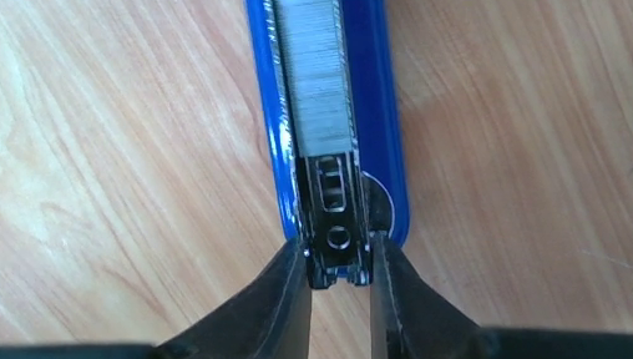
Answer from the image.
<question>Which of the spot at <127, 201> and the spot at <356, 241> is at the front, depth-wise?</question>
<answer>The spot at <356, 241></answer>
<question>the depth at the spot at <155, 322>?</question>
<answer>18.3 cm</answer>
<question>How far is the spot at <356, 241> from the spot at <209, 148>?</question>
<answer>5.4 cm</answer>
